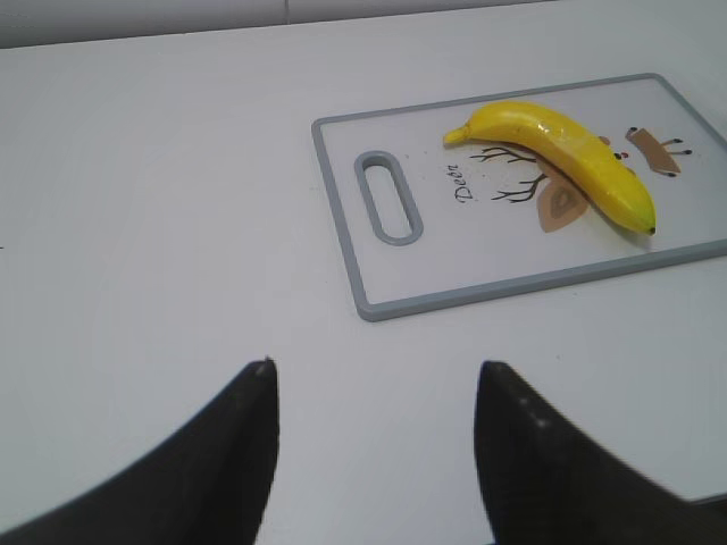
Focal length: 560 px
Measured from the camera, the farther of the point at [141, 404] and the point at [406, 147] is the point at [406, 147].
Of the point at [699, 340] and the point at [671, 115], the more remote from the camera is the point at [671, 115].
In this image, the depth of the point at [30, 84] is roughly 22 inches.
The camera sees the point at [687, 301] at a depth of 16 inches.
